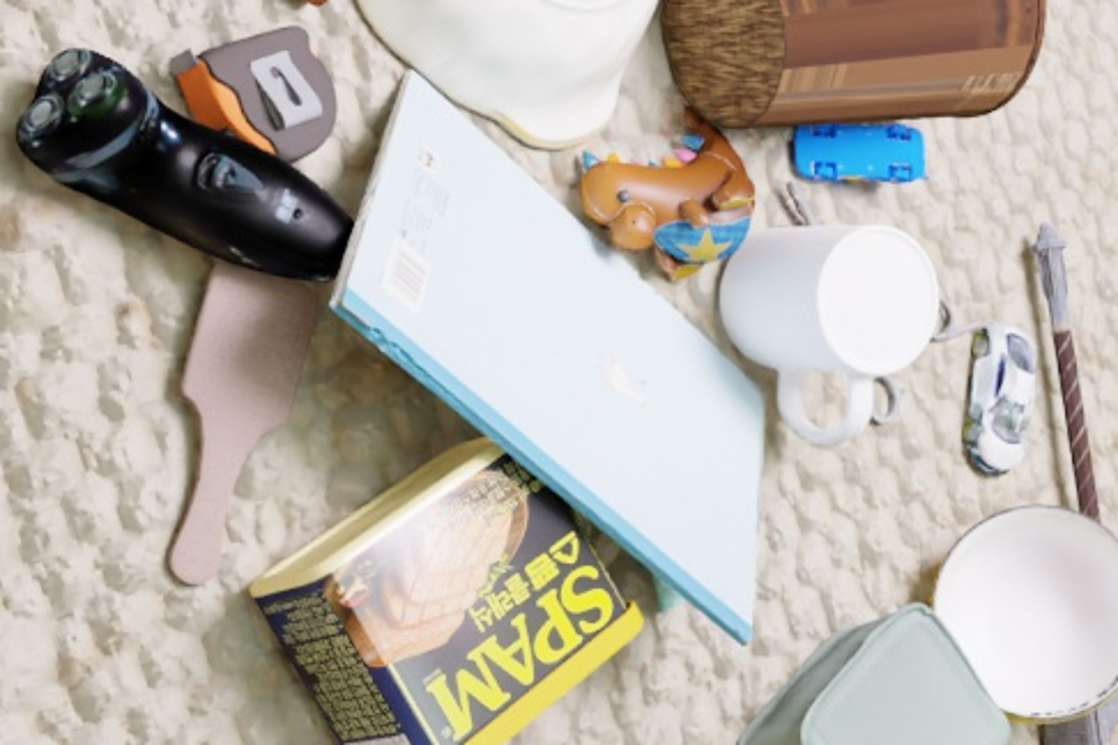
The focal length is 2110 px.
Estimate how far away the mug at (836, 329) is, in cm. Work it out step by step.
Edges: (720, 324), (945, 324)
True size parallel to the image plane ≈ 11.4 cm
Size in pixels = 945 − 720 = 225 px
Distance from the camera = focal length × true size ÷ size in pixels = 2110 × 11.4 ÷ 225 = 106.9 cm
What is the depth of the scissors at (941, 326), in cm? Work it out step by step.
Edges: (789, 179), (889, 422)
True size parallel to the image plane ≈ 14.5 cm
Size in pixels = √((889 − 789)² + (422 − 179)²) = 263 px
Distance from the camera = focal length × true size ÷ size in pixels = 2110 × 14.5 ÷ 263 = 116.3 cm
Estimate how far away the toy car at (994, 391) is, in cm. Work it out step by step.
Edges: (1007, 324), (992, 477)
True size parallel to the image plane ≈ 8.8 cm
Size in pixels = √((1007 − 992)² + (477 − 324)²) = 154 px
Distance from the camera = focal length × true size ÷ size in pixels = 2110 × 8.8 ÷ 154 = 120.6 cm
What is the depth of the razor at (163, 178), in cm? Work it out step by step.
Edges: (32, 94), (345, 251)
True size parallel to the image plane ≈ 14.2 cm
Size in pixels = √((345 − 32)² + (251 − 94)²) = 350 px
Distance from the camera = focal length × true size ÷ size in pixels = 2110 × 14.2 ÷ 350 = 85.6 cm
